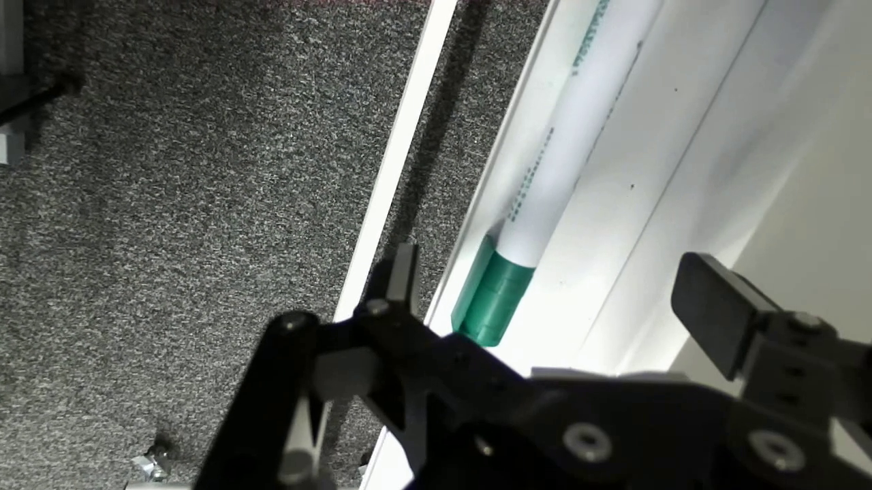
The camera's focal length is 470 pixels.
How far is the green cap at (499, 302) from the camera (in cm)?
17.1
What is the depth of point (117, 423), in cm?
91.6
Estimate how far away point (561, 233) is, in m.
0.176
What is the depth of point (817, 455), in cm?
7.0
